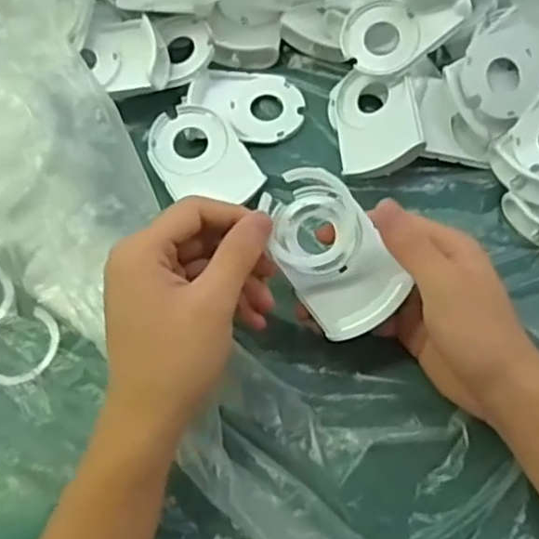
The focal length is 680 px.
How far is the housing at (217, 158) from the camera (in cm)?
45.3
